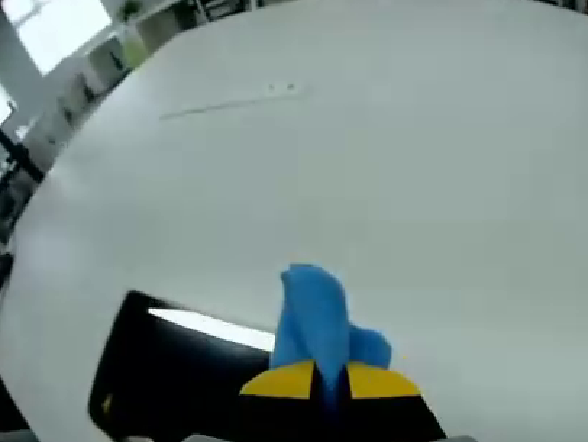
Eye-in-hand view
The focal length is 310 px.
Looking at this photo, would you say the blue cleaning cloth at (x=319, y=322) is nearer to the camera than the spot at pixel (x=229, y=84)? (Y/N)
Y
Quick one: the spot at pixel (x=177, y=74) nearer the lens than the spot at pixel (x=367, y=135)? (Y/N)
N
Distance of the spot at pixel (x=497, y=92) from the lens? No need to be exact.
31 cm
